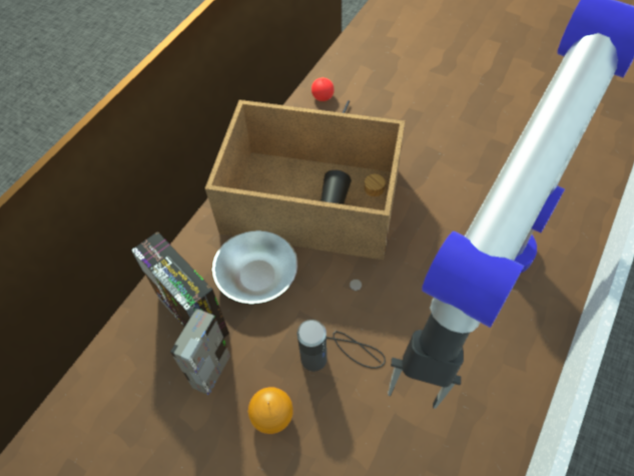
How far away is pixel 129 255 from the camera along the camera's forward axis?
173.1cm

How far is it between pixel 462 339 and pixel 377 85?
945 millimetres

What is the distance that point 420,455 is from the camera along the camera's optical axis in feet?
3.518

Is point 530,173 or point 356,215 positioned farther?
point 356,215

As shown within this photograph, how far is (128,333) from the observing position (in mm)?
1222

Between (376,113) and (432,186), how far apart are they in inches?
10.80

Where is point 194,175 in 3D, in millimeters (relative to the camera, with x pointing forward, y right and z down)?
(1879, -391, -199)

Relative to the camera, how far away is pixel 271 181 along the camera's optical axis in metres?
1.427

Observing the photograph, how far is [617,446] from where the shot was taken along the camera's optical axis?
5.722 ft

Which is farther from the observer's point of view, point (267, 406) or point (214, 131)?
point (214, 131)

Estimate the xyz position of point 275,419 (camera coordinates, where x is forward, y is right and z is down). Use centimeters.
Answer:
(104.9, -7.3, 32.4)

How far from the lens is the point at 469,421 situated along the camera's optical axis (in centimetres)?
110.3

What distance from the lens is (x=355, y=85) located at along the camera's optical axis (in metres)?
1.606

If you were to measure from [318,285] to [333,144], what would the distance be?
0.347m

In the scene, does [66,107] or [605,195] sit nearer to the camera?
[605,195]

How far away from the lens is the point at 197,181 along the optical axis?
75.22 inches

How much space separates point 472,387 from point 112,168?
1.016 meters
